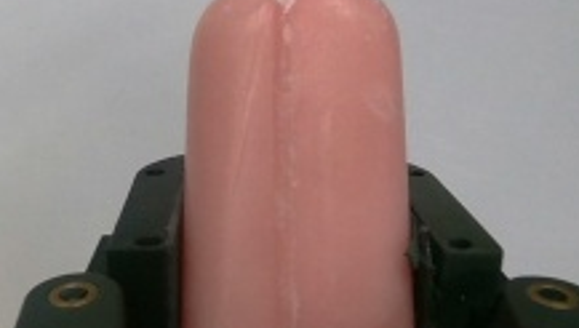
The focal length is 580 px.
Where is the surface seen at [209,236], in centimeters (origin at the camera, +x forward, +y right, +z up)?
(8.1, -1.1, -1.0)

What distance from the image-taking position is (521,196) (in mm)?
230

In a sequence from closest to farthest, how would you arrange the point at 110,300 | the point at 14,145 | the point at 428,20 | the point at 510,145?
the point at 110,300
the point at 14,145
the point at 510,145
the point at 428,20

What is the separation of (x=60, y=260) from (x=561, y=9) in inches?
9.38

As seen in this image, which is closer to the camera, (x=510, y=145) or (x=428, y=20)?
(x=510, y=145)

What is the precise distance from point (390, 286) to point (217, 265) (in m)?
0.024

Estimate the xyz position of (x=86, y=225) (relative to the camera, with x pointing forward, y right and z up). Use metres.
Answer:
(0.198, -0.072, -0.022)

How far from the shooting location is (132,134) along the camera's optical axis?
21.7cm

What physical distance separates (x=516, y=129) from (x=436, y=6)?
0.213 feet

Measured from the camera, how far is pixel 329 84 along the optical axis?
8.6 centimetres

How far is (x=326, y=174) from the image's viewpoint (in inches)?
3.23

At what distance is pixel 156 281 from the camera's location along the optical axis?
0.078 metres

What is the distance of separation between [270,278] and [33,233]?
0.478 ft

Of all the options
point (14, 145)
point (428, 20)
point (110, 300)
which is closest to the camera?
point (110, 300)

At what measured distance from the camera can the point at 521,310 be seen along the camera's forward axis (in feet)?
0.244

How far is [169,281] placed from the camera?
0.079 meters

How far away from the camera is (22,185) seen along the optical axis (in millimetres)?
201

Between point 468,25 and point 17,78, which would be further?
point 468,25

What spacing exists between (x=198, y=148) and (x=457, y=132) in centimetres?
17.2

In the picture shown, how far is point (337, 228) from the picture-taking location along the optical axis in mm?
80

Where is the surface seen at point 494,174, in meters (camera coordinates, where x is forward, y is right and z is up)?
(0.233, 0.079, -0.005)

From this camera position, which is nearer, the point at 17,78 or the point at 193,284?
the point at 193,284

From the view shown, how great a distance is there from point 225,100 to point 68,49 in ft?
0.551
